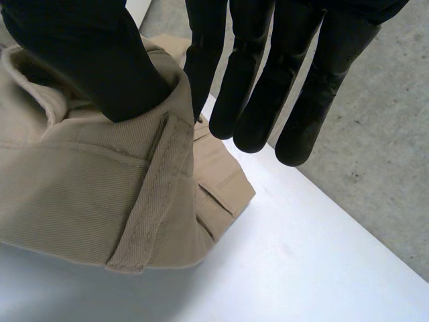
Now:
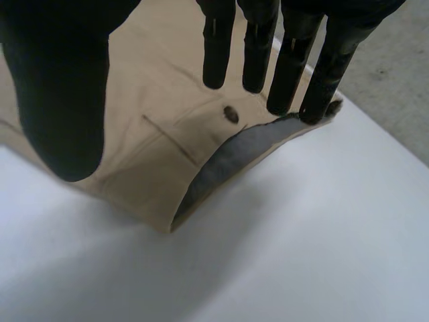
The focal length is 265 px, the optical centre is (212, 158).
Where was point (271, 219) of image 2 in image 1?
out of view
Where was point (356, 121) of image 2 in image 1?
[341, 222]
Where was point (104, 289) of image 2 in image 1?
out of view
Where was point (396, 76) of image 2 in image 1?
[370, 180]
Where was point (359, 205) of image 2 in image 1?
out of view
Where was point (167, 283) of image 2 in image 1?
out of view
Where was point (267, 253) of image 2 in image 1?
out of view
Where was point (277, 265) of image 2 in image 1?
out of view
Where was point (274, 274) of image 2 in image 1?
out of view
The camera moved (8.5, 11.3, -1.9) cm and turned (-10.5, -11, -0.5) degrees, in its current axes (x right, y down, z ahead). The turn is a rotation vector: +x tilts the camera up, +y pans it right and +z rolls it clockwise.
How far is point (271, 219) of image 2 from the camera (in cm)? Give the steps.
In image 1: out of view, so can't triangulate
Estimated depth ~ 30.6 cm
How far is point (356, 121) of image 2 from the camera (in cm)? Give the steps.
In image 1: (341, 222)
Lens distortion: small
Without the rotation = (341, 222) rotated by (10.5, 11, 0.5) degrees = (406, 178)
Shift in y = 178 - 121 = 57 px
Pixels from centre = 178 - 158 = 20 px
Depth = (focal length * move down - pixels from centre * move ahead) / shift = (265 * 11.3 - 20 * (-1.9)) / 57 = (2994.5 - (-38)) / 57 = 3032.5 / 57 = 53.2 cm
